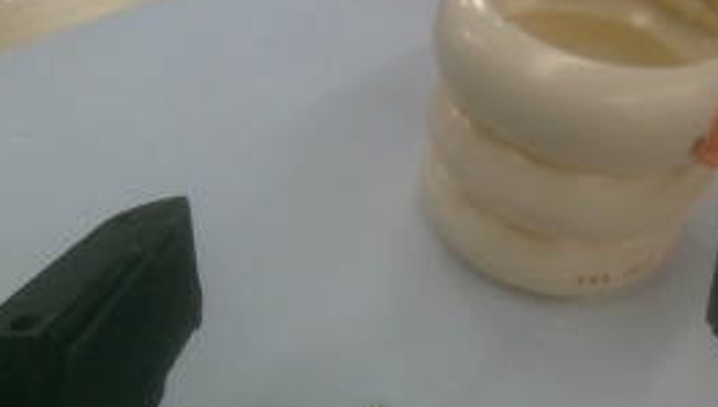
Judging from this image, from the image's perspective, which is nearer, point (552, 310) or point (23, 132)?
point (552, 310)

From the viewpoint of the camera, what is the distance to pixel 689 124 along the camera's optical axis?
14.8cm

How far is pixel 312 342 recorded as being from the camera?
0.207 meters

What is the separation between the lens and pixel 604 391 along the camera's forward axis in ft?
0.634

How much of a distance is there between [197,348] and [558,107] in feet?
0.461

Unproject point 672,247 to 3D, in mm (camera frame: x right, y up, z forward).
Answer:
(115, -16, 211)

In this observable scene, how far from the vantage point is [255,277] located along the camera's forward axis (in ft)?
0.737

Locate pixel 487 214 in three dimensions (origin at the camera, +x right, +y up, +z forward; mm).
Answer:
(44, -4, 200)

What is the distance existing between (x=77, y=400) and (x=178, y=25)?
0.302 metres

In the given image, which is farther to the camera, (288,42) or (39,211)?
(288,42)

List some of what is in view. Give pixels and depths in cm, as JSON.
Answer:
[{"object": "holder", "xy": [599, 110], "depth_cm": 14.9}]

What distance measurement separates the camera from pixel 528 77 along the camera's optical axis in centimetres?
15.6

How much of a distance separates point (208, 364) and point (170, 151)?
10.6 centimetres

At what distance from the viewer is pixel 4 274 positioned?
0.743ft

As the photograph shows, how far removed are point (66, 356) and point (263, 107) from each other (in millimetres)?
233

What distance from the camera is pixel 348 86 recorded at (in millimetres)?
298

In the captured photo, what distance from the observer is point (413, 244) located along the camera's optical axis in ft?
0.766

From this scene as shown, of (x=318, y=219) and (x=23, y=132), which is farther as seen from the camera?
(x=23, y=132)
